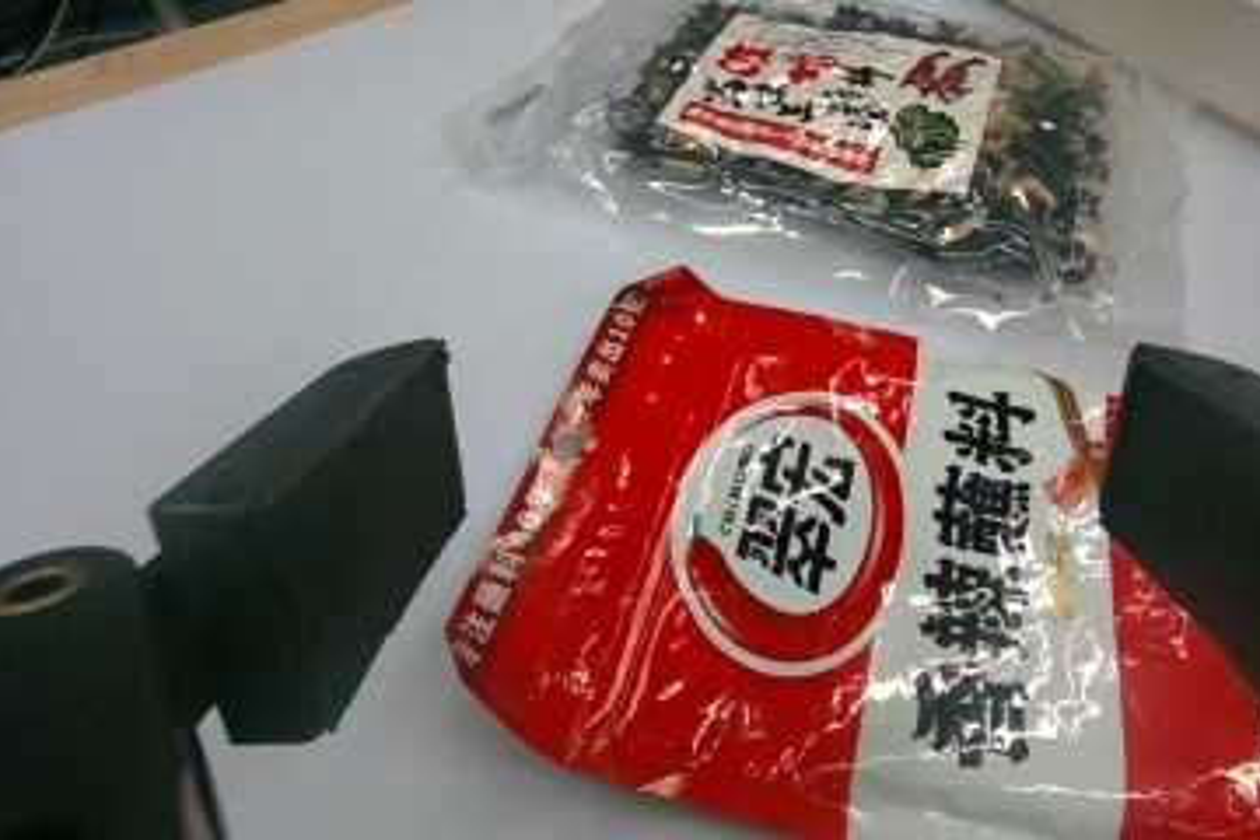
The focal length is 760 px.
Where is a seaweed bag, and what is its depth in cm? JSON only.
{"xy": [922, 138], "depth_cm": 28.5}
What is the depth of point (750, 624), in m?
0.192
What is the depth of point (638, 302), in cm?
24.6
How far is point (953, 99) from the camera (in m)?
0.300
